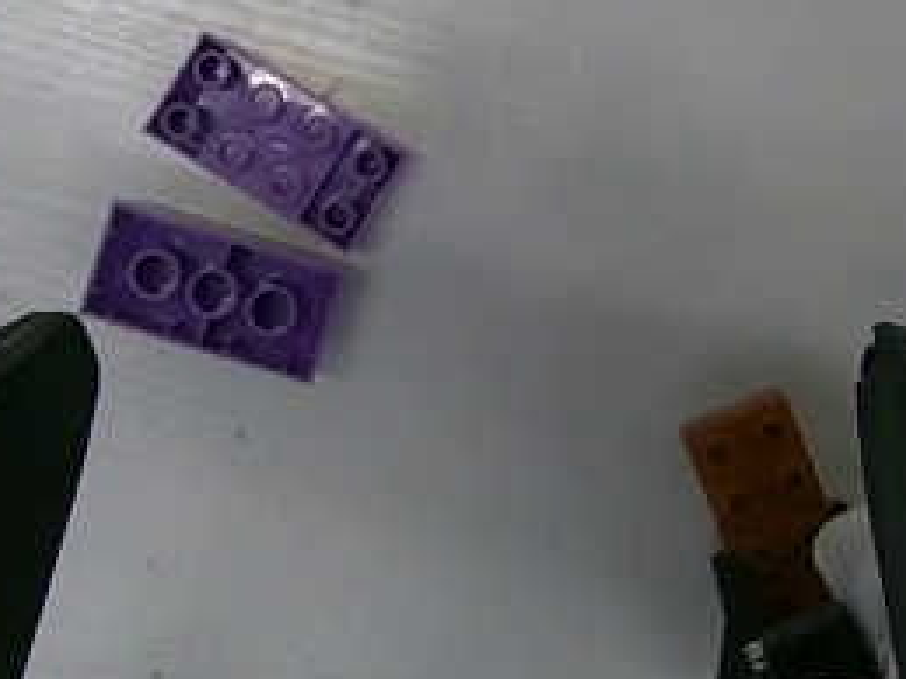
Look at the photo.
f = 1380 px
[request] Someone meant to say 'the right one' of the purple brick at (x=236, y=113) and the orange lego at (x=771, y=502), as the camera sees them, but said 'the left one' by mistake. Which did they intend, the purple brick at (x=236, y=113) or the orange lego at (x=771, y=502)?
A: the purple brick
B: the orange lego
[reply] B: the orange lego
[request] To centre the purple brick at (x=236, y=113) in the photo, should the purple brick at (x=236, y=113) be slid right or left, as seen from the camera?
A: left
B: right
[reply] B: right
